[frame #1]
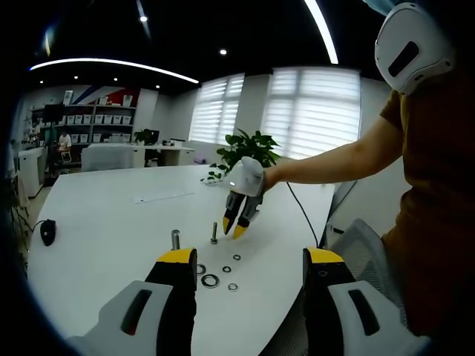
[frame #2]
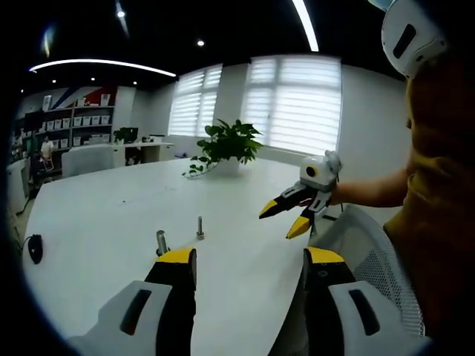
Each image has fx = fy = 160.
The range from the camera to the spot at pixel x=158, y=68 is 274 centimeters.
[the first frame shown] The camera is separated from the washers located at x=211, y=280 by 26 centimeters.
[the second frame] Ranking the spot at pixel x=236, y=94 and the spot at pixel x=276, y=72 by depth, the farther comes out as the spot at pixel x=236, y=94.
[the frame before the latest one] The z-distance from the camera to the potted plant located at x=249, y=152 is 99 centimeters.
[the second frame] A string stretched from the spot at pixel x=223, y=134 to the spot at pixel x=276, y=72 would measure 209 centimeters.
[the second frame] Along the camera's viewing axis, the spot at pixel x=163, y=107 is 366 centimeters out.
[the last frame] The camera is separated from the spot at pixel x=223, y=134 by 96 centimeters.
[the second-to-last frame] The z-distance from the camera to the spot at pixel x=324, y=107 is 202 centimeters.
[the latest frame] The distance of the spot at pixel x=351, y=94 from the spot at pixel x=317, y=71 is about 64 centimeters.
